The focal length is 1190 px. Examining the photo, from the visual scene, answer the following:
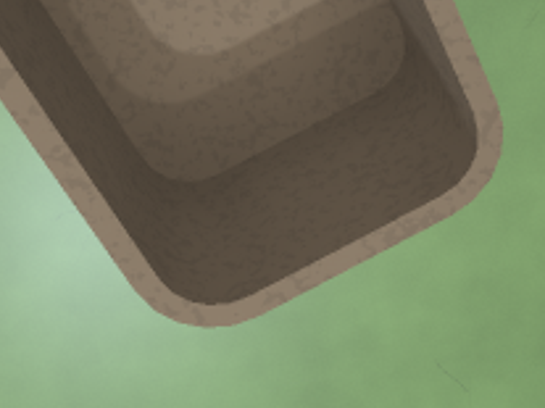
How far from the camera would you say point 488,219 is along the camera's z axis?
1.406 feet

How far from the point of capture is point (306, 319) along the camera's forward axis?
1.428ft

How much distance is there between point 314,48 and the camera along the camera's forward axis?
389mm

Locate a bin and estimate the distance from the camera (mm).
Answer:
[196, 40], 383 mm

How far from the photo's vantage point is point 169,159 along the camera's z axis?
39.9 cm

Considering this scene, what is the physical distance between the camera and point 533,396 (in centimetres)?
46.6
